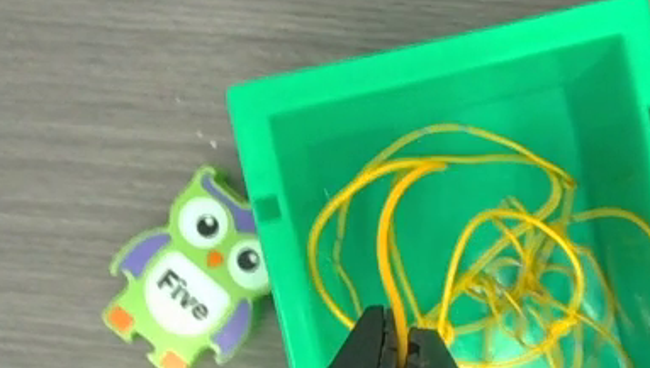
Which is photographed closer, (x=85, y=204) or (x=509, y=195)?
(x=509, y=195)

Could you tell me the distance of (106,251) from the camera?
0.962 feet

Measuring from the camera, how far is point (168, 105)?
0.293 meters

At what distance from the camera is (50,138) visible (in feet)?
0.979

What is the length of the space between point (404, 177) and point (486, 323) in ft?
0.202

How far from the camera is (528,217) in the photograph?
256 mm

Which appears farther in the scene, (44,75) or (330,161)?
(44,75)

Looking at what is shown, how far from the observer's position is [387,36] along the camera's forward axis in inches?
11.15

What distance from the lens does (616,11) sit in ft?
0.640

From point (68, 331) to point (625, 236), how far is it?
210mm

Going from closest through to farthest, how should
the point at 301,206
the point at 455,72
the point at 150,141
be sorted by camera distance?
the point at 455,72, the point at 301,206, the point at 150,141

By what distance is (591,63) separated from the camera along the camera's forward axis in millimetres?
222

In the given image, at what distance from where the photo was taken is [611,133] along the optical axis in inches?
8.69

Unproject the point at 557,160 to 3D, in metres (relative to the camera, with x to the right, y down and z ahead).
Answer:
(0.087, -0.009, 0.266)

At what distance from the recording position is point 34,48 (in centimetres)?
30.1

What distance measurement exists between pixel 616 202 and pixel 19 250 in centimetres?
22.3

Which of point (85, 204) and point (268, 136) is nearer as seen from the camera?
point (268, 136)

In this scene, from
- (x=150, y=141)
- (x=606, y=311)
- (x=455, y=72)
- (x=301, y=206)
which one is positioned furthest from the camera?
(x=150, y=141)

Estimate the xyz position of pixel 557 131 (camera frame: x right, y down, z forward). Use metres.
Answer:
(0.087, -0.019, 0.266)

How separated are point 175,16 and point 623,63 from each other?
17.1cm

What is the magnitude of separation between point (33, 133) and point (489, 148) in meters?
0.175

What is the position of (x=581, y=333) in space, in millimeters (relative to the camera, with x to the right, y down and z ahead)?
(94, 55, 257)

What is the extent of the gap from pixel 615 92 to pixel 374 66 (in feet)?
0.235
